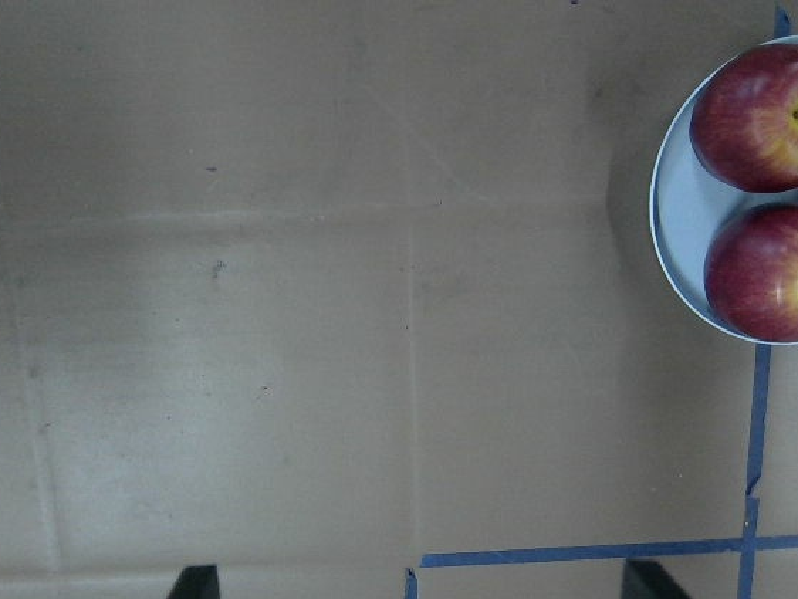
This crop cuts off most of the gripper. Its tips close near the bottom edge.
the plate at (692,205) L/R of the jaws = right
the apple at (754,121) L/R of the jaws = right
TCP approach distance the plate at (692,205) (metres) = 0.259
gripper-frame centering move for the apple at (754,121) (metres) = 0.184 to the right, 0.152 up
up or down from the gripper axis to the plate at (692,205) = up
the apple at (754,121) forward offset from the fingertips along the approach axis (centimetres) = 19.3
